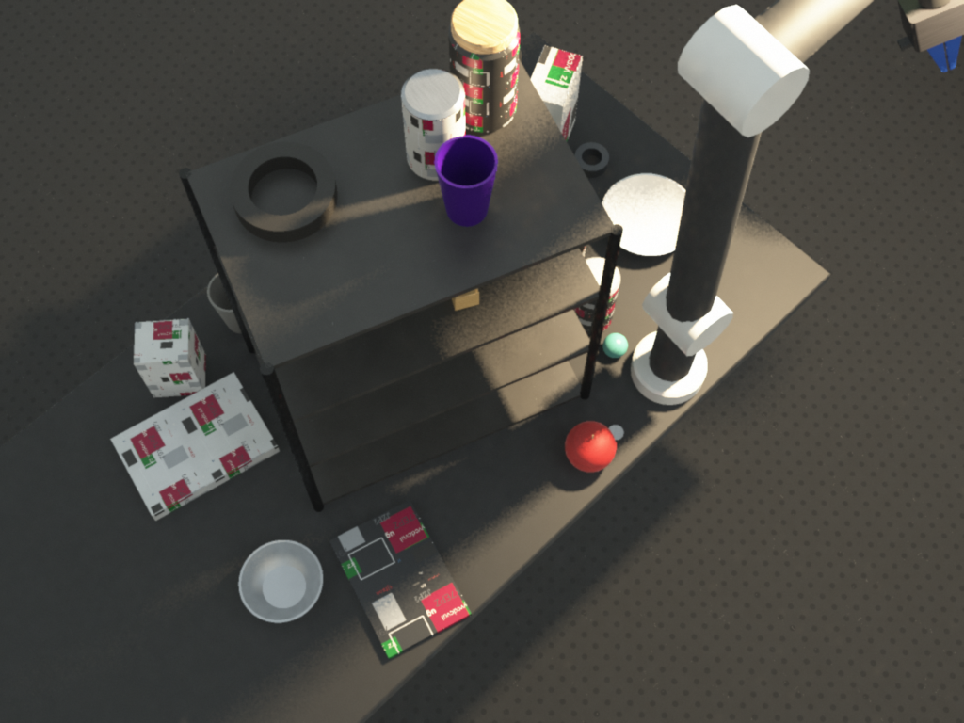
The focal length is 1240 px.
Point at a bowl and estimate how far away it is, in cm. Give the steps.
Position in the image: (281, 581)
Edges: (239, 581), (322, 581)
Size in pixels = 322 - 239 = 83 px
Physical size ≈ 10.9 cm
Distance = focal length × physical size / size in pixels = 1240 × 10.9 / 83 = 162.8 cm
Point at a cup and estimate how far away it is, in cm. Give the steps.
Position in the image: (466, 169)
Edges: (466, 136), (466, 226)
Size in pixels = 226 - 136 = 90 px
Physical size ≈ 10.0 cm
Distance = focal length × physical size / size in pixels = 1240 × 10.0 / 90 = 137.8 cm
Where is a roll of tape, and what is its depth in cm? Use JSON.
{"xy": [595, 152], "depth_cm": 195.1}
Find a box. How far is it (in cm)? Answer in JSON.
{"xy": [169, 358], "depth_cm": 168.2}
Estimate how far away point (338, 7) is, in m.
3.094
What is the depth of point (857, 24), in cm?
307.5
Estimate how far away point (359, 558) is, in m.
1.676
